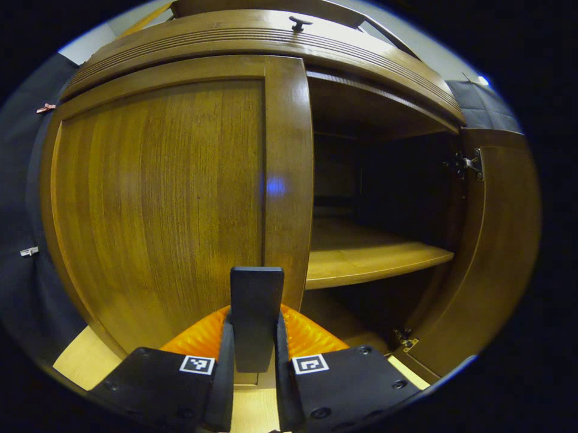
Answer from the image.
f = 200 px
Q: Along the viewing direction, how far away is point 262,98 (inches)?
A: 4.9 in
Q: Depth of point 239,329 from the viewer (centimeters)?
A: 10.8 cm
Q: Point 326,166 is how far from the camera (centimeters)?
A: 51.7 cm
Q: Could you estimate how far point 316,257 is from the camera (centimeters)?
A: 23.1 cm
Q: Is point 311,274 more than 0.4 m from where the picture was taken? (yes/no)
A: no
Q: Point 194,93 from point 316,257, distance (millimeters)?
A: 234 mm
